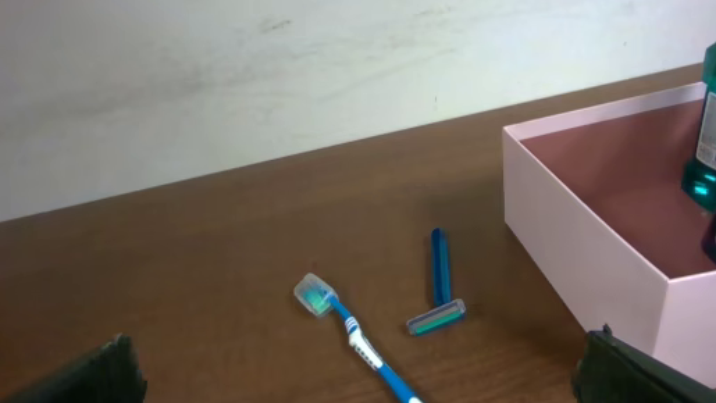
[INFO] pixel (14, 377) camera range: 35.9 cm
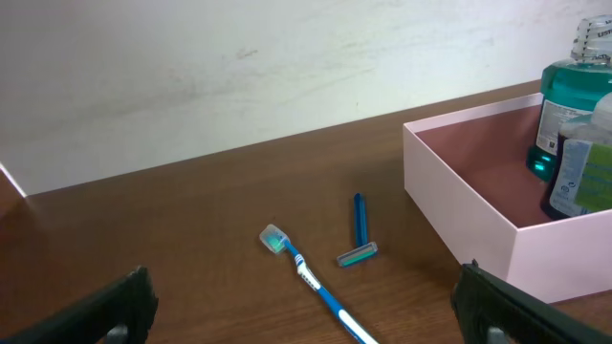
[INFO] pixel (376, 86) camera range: 60.1 cm
